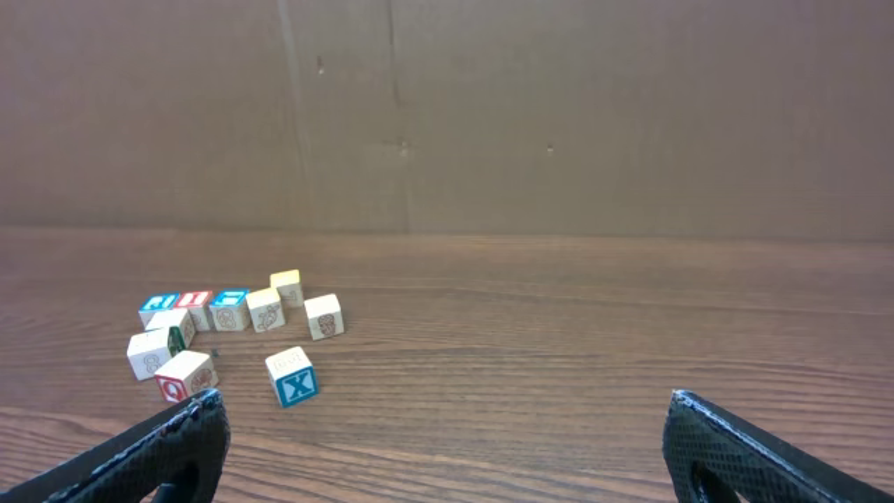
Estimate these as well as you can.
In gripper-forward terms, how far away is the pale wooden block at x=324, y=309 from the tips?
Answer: 29.4 centimeters or so.
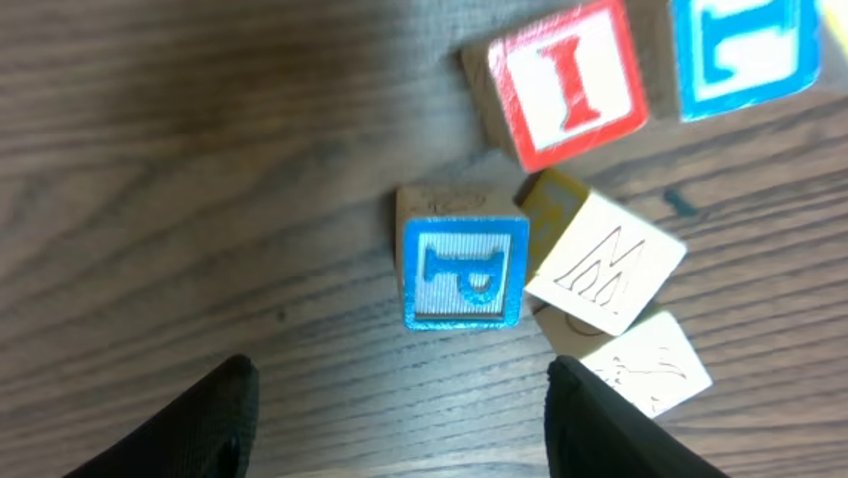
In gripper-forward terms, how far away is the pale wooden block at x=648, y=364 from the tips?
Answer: 2.8 centimeters or so.
